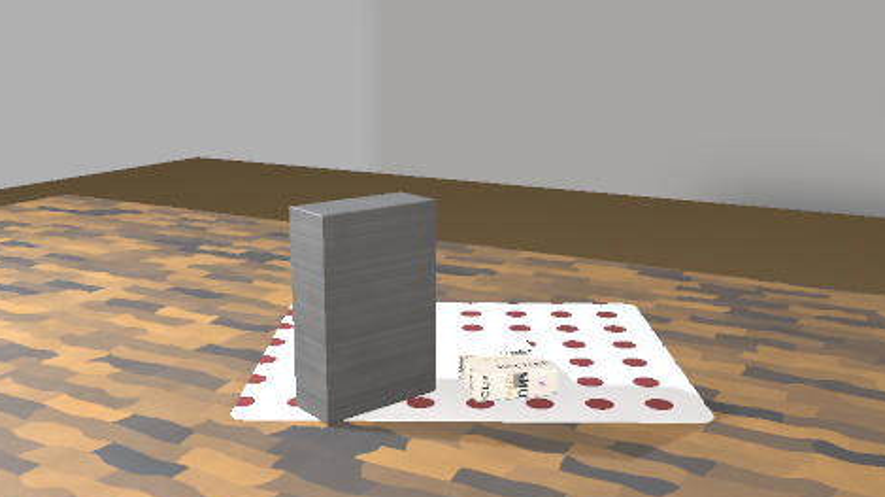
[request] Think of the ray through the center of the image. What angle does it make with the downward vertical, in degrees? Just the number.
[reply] 77
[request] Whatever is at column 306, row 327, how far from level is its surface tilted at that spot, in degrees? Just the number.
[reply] 90
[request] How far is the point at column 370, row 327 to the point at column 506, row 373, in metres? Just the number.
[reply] 0.123
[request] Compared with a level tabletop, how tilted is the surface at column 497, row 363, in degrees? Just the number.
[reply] 0
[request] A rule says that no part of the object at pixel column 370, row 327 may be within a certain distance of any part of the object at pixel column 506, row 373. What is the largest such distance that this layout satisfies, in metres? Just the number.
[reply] 0.027
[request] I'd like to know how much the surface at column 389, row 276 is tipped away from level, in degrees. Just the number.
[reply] 90
